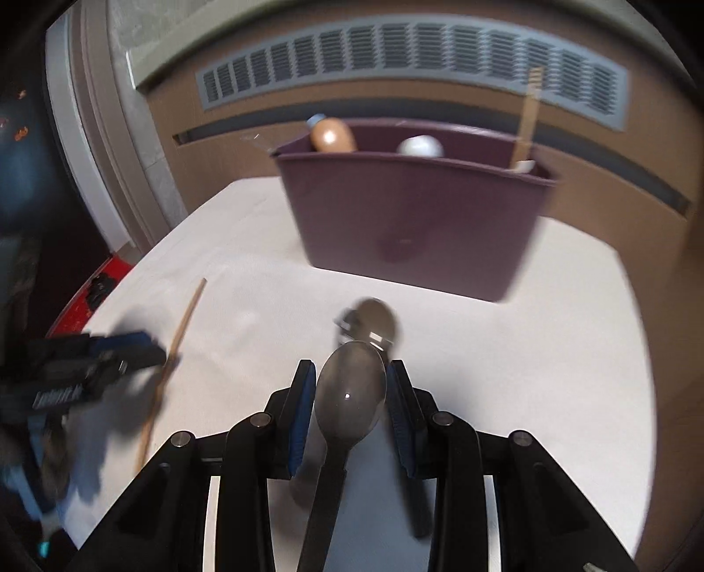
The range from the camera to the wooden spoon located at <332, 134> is 19.0 cm.
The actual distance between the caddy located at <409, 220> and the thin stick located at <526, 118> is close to 12.9 cm.
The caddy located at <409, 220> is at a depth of 16.7 cm.
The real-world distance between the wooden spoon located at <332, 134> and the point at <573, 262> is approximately 26.1 cm.
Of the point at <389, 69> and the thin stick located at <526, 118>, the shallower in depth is the thin stick located at <526, 118>.
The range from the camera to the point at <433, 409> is 8.3 cm.
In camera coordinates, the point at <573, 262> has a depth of 20.5 cm.
